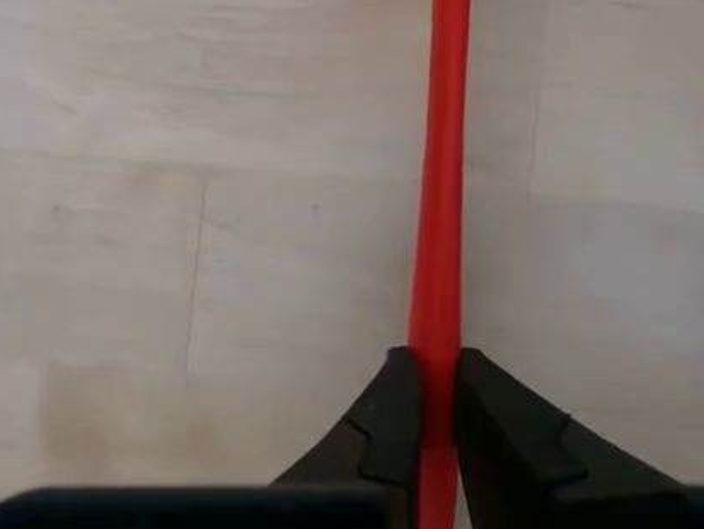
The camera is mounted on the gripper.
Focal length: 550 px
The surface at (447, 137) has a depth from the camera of 10.7 cm.
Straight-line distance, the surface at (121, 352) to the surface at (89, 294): 1.6 cm.
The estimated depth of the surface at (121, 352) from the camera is 13.2 cm.
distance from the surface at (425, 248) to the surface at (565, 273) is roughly 4.0 cm
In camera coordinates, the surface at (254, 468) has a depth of 12.8 cm.
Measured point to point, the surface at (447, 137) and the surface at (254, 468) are 8.6 cm apart.
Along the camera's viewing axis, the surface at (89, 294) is 13.4 cm out.
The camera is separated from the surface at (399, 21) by 13.1 cm.
